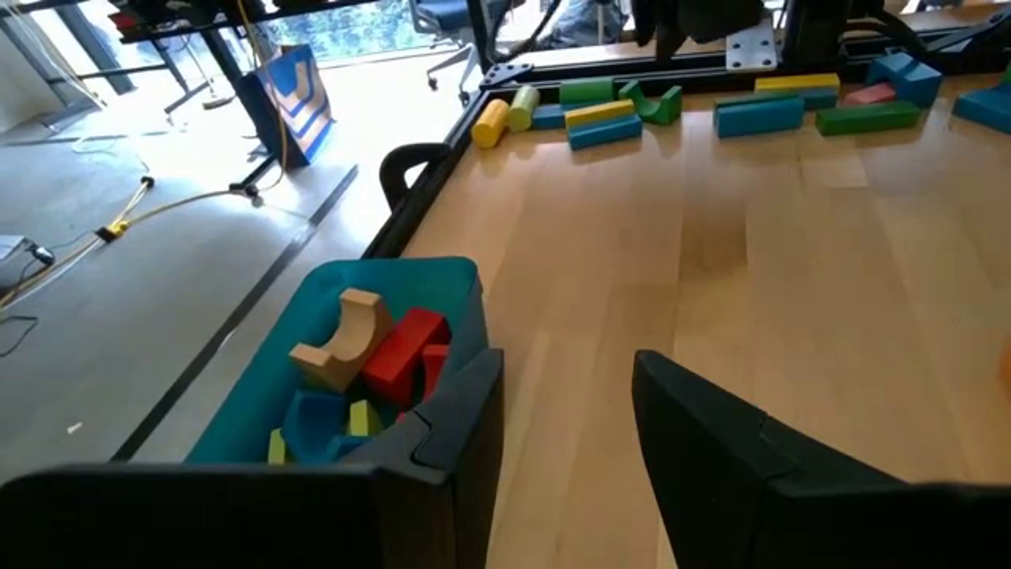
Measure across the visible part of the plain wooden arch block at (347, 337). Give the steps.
Actual span ≈ 6.4 cm
Opposite edges: (310, 379), (381, 299)
Apparent span = √((381 − 310)² + (379 − 299)²) = 107 px
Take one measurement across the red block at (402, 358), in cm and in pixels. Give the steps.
Actual span ≈ 6.5 cm
Opposite edges: (380, 396), (431, 312)
Apparent span = √((431 − 380)² + (396 − 312)²) = 98 px
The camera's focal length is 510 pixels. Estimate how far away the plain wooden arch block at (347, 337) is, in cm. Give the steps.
Distance from the camera = focal length × actual span / apparent span = 510 × 6.4 / 107 = 30.5 cm
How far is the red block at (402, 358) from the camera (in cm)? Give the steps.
Distance from the camera = focal length × actual span / apparent span = 510 × 6.5 / 98 = 33.8 cm
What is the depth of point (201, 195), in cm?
274.4
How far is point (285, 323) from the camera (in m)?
0.330
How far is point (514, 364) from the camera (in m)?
0.344
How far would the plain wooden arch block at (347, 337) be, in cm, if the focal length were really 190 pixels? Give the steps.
Distance from the camera = focal length × actual span / apparent span = 190 × 6.4 / 107 = 11.4 cm
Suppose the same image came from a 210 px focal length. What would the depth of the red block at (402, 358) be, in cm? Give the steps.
Distance from the camera = focal length × actual span / apparent span = 210 × 6.5 / 98 = 13.9 cm
